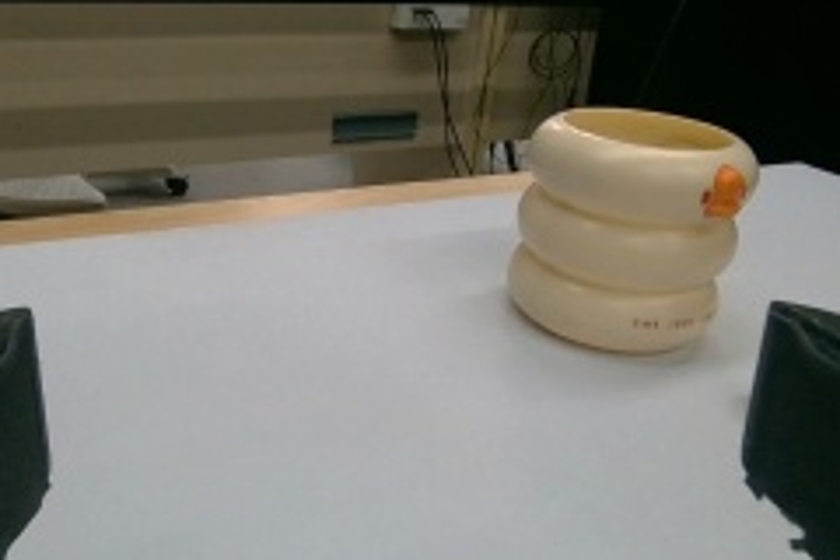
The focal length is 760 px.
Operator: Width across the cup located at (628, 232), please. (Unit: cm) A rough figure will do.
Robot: 9
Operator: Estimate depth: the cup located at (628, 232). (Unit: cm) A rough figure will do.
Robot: 34
